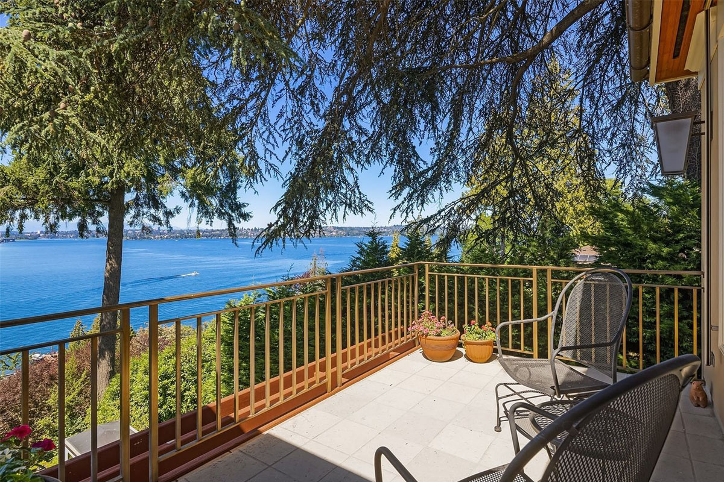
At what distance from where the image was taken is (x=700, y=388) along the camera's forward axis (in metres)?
2.95

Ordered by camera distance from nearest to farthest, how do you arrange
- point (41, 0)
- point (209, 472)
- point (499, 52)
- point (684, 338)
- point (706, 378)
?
point (209, 472), point (41, 0), point (706, 378), point (684, 338), point (499, 52)

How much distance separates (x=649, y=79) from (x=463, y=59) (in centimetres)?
213

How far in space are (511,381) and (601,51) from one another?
3.78 metres

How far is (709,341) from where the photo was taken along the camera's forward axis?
2855mm

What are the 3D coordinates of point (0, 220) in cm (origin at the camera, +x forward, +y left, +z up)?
(828, 765, 44)

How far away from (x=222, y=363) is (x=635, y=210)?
6991mm

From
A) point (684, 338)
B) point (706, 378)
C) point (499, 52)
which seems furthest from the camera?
point (499, 52)

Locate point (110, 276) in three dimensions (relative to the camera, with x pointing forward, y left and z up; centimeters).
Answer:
(974, 628, -88)

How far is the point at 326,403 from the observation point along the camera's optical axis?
315 cm

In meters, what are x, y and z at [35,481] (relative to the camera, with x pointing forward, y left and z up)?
(1.28, 1.07, -0.79)

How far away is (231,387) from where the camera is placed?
6844 mm

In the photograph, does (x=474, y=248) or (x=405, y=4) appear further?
(x=474, y=248)

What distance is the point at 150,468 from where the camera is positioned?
6.95 feet

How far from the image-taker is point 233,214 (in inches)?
434

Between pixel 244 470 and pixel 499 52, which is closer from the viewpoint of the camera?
pixel 244 470

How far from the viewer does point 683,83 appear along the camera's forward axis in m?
4.51

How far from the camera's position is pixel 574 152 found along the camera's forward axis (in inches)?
199

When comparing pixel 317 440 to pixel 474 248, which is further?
pixel 474 248

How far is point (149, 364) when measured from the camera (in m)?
2.15

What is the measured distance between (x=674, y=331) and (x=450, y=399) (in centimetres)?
252

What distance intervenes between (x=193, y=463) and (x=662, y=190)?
522 cm

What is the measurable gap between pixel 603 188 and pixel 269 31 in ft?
14.6
